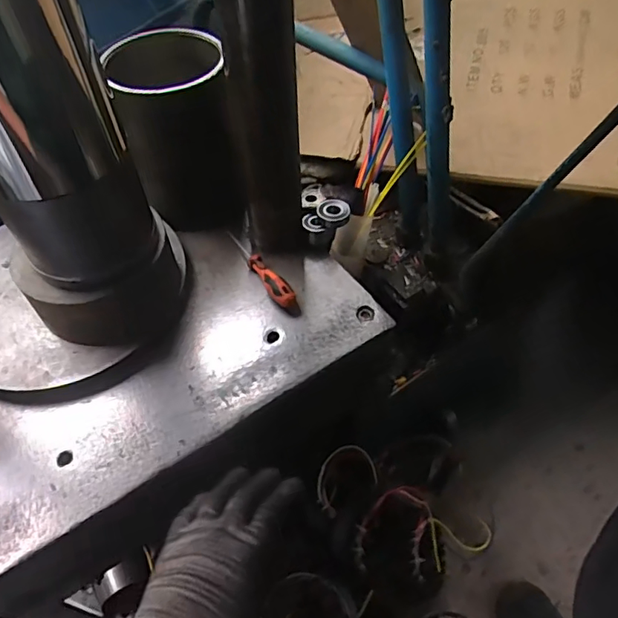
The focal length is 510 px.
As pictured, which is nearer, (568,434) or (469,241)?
(469,241)

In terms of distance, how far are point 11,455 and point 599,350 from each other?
105.3 cm

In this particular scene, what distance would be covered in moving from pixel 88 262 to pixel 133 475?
194 millimetres

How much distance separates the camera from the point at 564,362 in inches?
43.87

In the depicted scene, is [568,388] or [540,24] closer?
[540,24]

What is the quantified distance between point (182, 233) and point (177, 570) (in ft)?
1.302

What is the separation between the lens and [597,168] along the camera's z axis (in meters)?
0.680

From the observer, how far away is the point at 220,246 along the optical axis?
622mm

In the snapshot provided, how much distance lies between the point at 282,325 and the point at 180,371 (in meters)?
0.115

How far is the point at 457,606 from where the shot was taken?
0.833m

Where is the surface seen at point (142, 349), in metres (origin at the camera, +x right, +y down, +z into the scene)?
(-0.170, 0.041, 0.521)

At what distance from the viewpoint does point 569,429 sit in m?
0.957

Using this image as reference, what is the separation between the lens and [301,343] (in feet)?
1.756

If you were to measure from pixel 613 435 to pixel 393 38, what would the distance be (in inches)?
36.91

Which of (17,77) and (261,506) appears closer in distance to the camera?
(17,77)

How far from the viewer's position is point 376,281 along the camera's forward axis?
71.3cm

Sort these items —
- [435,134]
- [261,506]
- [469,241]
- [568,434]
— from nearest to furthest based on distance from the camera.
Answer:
[261,506], [435,134], [469,241], [568,434]

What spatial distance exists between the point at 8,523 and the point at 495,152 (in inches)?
28.42

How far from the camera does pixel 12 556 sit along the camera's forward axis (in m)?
0.417

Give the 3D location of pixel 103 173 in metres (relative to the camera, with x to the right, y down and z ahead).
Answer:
(-0.170, -0.112, 0.421)

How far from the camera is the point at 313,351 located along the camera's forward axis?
0.529 metres

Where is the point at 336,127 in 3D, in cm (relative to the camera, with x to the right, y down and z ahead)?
(4.3, -28.7, 80.4)

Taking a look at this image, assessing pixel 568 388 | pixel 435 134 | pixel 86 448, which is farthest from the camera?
pixel 568 388
